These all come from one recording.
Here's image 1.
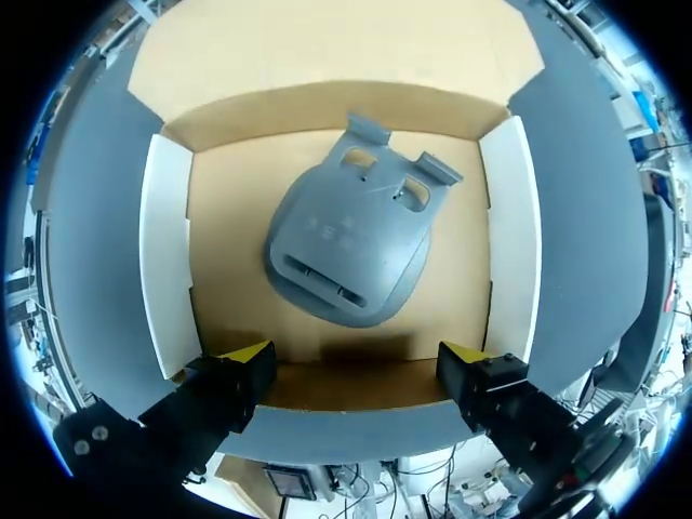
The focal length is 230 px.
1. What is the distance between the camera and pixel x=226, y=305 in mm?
124 millimeters
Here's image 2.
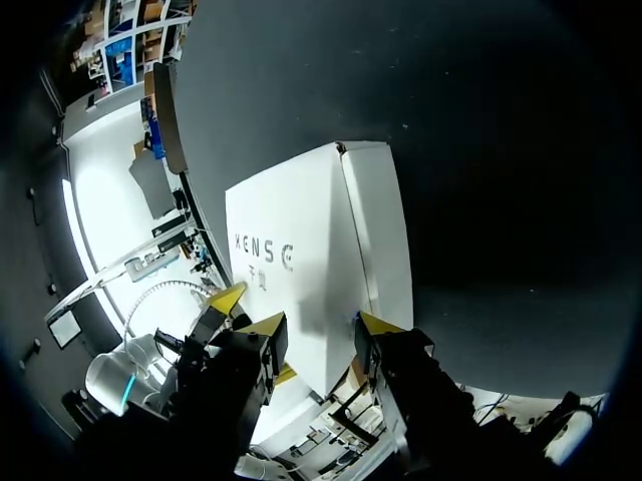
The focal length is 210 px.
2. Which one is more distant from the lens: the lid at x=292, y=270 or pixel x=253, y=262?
pixel x=253, y=262
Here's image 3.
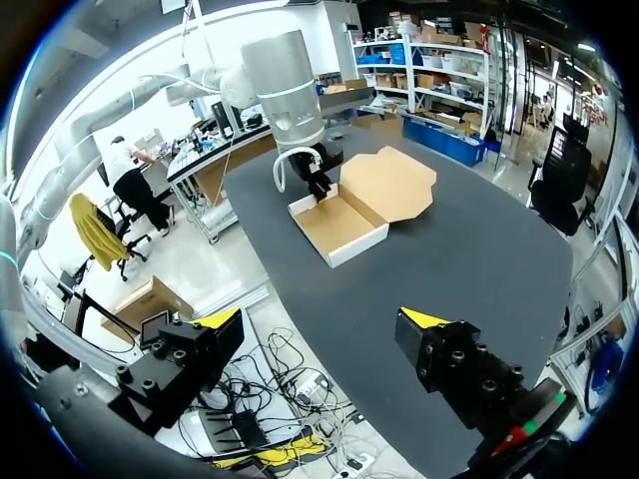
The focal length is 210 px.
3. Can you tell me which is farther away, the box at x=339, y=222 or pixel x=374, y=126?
pixel x=374, y=126
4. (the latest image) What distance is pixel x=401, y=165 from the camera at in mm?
477 millimeters
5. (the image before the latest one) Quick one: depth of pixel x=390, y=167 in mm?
102 millimeters
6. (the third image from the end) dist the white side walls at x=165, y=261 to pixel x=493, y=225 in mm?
197 millimeters
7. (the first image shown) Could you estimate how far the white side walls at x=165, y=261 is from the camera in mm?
97 millimeters
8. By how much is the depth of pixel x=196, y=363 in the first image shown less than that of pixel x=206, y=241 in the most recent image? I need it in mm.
1704 millimeters
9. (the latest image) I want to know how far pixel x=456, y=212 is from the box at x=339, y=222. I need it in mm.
301 millimeters
